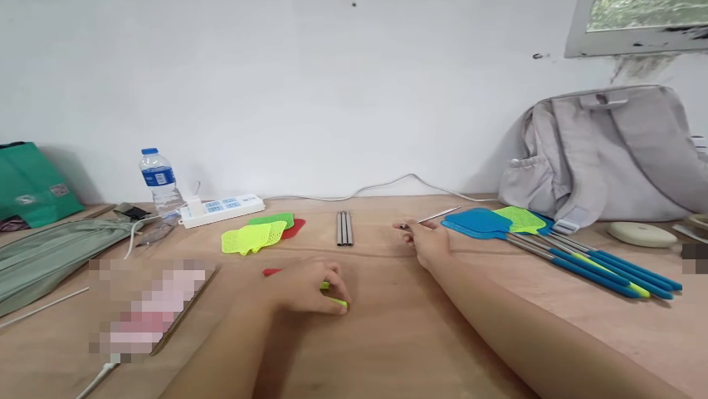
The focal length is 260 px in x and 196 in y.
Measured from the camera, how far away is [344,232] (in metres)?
0.56

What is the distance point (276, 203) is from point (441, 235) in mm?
447

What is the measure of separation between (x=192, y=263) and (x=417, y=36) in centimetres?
75.9

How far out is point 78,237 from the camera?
0.47m

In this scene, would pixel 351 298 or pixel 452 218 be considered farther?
pixel 452 218

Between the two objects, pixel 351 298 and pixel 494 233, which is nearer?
pixel 351 298

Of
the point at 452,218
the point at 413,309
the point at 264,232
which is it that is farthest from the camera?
the point at 452,218

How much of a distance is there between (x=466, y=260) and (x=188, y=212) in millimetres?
585

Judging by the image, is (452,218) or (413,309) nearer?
(413,309)

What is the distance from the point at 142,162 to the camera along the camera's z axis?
21.41 inches

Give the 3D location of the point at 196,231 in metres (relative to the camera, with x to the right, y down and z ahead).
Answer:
(-0.354, 0.095, 0.568)

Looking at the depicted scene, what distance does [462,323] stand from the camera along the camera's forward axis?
0.36m

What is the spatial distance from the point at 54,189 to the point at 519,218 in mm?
1133

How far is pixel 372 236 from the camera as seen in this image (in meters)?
0.55

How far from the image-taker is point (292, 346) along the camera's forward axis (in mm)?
323

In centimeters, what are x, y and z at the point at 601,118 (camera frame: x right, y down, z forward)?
(53.6, -23.9, 63.6)

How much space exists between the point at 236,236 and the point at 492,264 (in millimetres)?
468

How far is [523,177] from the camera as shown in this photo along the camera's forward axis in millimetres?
634

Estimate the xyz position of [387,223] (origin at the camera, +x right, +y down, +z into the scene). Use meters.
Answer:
(0.068, 0.064, 0.606)

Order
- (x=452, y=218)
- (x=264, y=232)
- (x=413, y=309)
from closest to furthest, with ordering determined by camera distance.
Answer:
(x=413, y=309) < (x=264, y=232) < (x=452, y=218)

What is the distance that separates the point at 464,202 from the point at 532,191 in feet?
0.49

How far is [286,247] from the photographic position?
508 millimetres

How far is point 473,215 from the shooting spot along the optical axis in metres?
0.64
